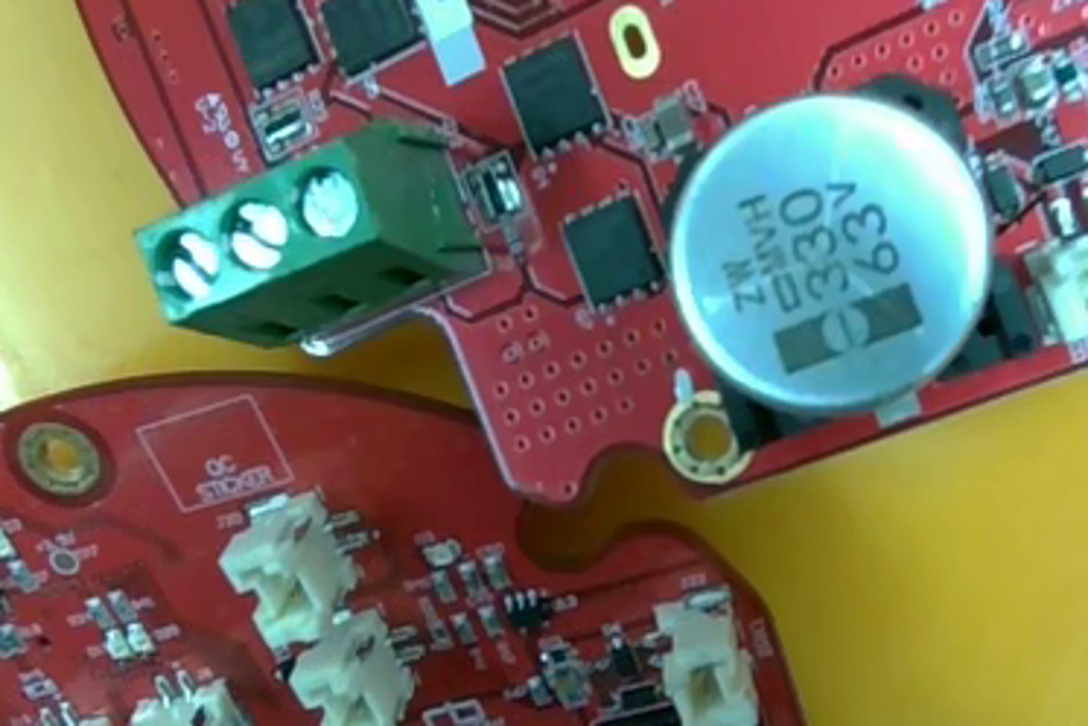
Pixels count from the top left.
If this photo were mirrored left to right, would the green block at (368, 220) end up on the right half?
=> yes
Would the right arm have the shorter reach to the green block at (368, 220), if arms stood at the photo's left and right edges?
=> no
